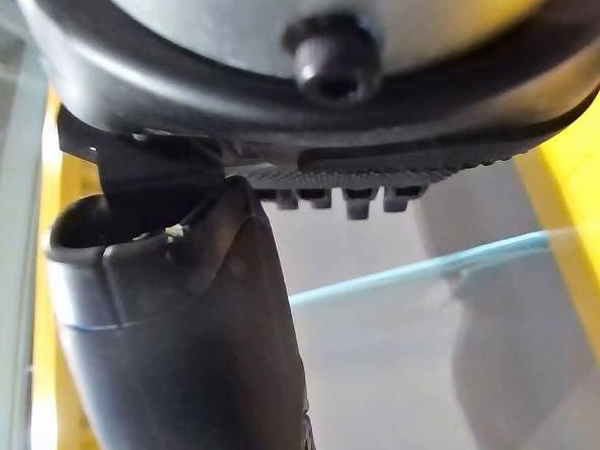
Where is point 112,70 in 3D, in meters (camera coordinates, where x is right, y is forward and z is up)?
(-0.030, 0.051, 0.025)

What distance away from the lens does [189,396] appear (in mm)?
57

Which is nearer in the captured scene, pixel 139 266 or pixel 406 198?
pixel 139 266

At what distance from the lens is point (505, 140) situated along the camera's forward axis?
0.206 feet

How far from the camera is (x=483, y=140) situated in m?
0.063

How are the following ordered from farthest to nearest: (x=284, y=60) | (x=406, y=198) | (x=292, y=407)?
(x=406, y=198), (x=292, y=407), (x=284, y=60)

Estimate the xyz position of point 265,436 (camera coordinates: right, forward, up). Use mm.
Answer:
(-8, 67, -47)

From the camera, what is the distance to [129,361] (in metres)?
0.055

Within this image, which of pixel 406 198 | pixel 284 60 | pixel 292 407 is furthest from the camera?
pixel 406 198

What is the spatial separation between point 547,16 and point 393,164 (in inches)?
1.37

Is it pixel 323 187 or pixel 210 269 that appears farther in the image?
pixel 323 187

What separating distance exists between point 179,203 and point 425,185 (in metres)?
0.071

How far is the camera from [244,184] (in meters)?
0.070

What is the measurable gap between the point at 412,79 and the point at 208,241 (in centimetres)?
4.7

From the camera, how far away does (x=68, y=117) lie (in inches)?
2.49

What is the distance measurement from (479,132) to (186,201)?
0.197ft

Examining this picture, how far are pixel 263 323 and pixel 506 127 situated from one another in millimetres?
64

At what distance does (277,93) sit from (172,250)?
3.2cm

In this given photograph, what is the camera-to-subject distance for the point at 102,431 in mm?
58

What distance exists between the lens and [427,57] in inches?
2.05

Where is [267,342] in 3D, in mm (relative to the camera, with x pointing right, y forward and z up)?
(-7, 67, -26)

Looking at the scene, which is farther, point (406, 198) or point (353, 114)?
point (406, 198)

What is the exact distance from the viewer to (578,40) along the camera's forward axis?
0.166ft
